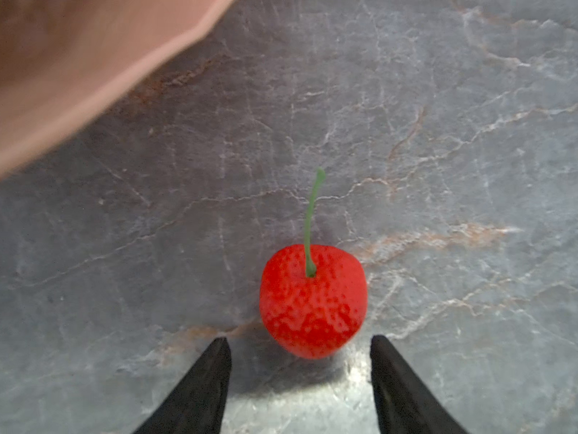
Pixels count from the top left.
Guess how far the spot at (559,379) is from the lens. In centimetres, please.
12.2cm
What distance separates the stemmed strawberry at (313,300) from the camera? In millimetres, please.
87mm
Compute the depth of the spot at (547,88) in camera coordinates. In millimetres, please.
122mm
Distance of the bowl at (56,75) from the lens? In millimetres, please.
103mm
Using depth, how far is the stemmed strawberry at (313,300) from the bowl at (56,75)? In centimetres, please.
13.6cm
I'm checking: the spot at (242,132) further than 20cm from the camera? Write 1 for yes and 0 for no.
0
